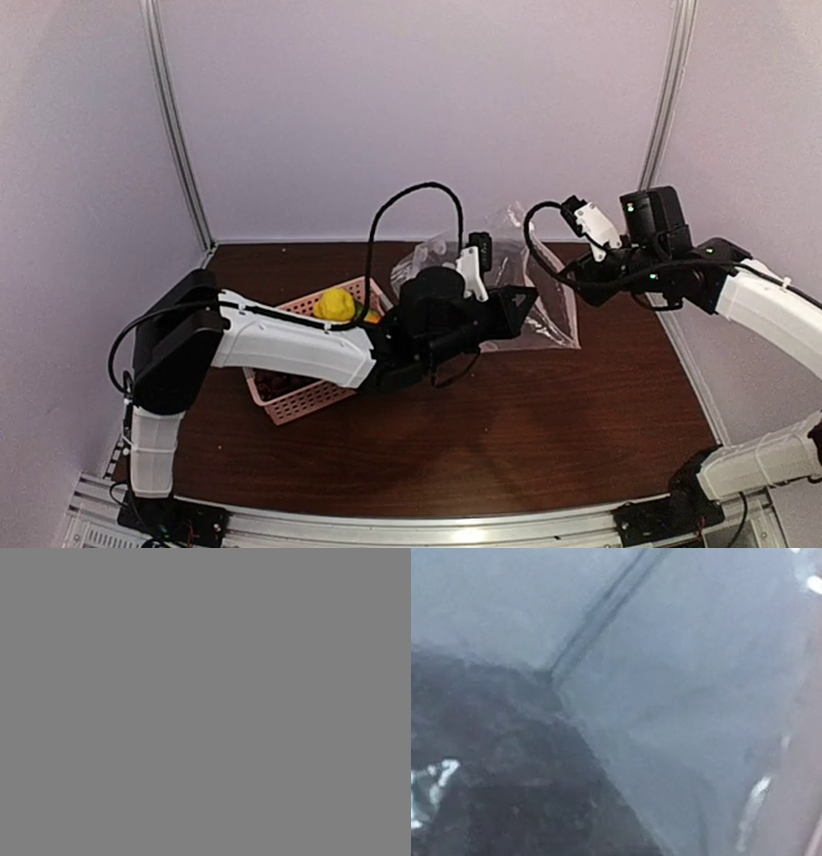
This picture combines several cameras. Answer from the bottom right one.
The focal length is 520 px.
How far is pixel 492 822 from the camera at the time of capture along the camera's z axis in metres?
0.389

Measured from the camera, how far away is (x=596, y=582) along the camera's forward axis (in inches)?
24.73

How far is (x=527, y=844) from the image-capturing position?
0.387m

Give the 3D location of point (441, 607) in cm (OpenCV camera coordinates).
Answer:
(-18.5, -10.1, 53.1)

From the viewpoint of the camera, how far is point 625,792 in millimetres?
484

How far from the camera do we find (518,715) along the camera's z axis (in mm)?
499

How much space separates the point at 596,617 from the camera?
25.56 inches

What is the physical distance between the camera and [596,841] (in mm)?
420

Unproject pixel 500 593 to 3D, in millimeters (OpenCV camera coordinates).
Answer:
(-130, -120, 566)

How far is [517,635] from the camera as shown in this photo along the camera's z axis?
59.5 centimetres

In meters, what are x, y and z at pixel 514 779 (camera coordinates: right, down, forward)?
(-0.086, 0.062, 0.433)

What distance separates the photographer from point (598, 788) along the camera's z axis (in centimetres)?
47.2
